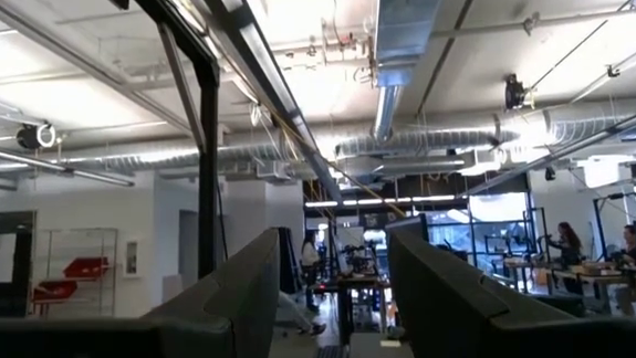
Prompt: I need the actual distance from the point at (371, 229) to the point at (623, 86), not the on-screen one. [metres]
Response: 3.59m

Prompt: The point at (494, 1) — depth in metres?
Response: 2.91m

Prompt: Tell me if the point at (281, 111) is nearer to the camera than 1m. Return a boolean.
Response: false

Prompt: Now find how far the point at (494, 1) is from the point at (540, 176). [metres]
Response: 3.90m

Prompt: Depth of the point at (623, 86) from the viewer in metres?
Response: 4.37m

